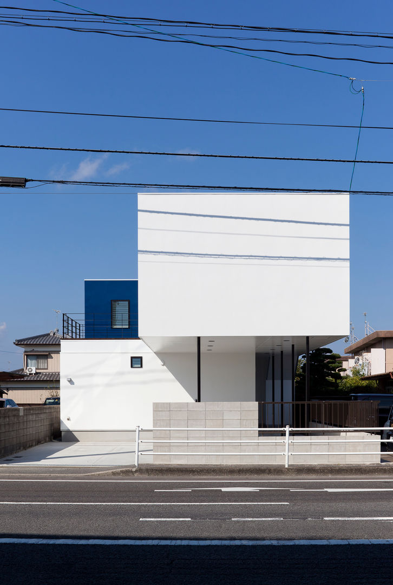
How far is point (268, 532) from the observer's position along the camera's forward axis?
22.7ft

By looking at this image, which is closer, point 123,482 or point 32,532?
point 32,532

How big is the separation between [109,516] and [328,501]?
3.56 meters

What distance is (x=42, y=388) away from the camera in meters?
49.1

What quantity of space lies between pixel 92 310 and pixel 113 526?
2058 centimetres

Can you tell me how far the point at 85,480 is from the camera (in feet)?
37.6

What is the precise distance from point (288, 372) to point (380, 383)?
391 inches

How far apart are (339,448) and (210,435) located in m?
3.17

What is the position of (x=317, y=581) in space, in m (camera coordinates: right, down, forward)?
(1.12, 2.68, 5.12)

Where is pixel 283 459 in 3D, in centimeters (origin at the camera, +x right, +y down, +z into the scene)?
(212, 405, 1346)

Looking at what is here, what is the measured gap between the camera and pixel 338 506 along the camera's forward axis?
8.52 m

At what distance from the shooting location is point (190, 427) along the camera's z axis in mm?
13555

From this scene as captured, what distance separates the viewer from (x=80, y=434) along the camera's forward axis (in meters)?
20.4

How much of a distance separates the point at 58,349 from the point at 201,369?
35747 millimetres

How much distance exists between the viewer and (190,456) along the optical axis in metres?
13.4

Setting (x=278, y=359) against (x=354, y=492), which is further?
(x=278, y=359)

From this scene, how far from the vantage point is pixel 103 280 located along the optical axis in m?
27.4

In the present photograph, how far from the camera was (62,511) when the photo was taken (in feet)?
26.9

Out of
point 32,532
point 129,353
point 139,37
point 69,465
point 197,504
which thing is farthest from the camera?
point 129,353

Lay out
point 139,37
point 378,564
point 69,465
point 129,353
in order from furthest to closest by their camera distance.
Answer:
1. point 129,353
2. point 69,465
3. point 139,37
4. point 378,564

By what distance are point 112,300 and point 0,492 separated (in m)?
17.8

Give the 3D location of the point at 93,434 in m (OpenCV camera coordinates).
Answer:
(-3.82, 5.26, 20.45)

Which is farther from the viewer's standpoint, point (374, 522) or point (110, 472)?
point (110, 472)
